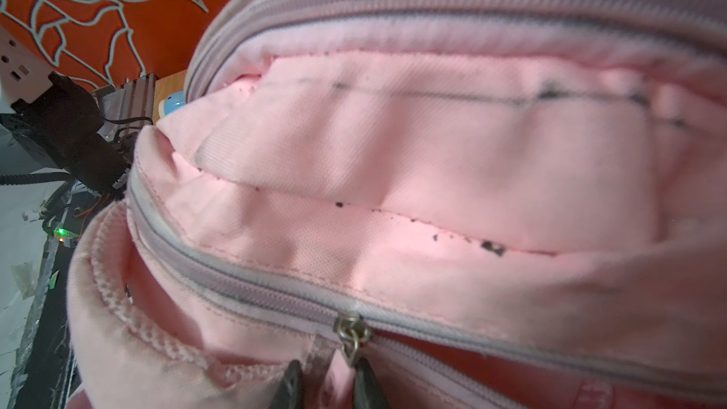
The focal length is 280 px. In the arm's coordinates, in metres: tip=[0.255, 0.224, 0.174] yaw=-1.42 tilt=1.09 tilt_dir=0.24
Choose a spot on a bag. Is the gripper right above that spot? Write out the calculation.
Bag: pixel (438, 159)
Spot straight below the gripper: (323, 372)
Error right in the picture ~ 0.039 m
Error up in the picture ~ 0.038 m
Picture right, in the arm's axes = (cos(yaw), sin(yaw)) = (cos(-1.42), sin(-1.42)) = (0.150, -0.989)
Picture up, in the arm's axes = (-sin(yaw), cos(yaw)) = (0.989, 0.150)
Move = error right * picture right + error up * picture up = 0.039 * (0.150, -0.989) + 0.038 * (0.989, 0.150) = (0.043, -0.033) m
New position = tip + move = (0.255, 0.224) + (0.043, -0.033) = (0.298, 0.191) m
Length of the move = sqrt(0.043**2 + (-0.033)**2) = 0.054 m
Lined up (within 0.02 m)? 0.054 >= 0.02, so no
